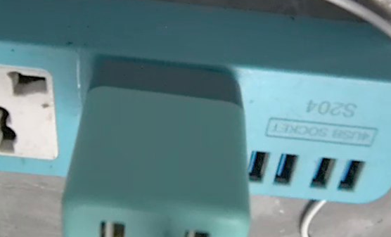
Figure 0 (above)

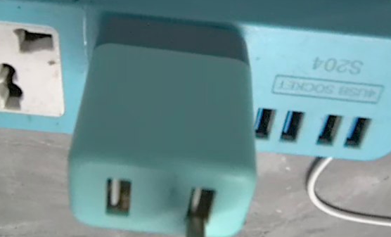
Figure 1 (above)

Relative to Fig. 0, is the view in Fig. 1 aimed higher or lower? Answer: lower
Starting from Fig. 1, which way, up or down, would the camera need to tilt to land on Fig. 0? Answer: up
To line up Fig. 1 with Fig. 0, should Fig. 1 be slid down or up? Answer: down
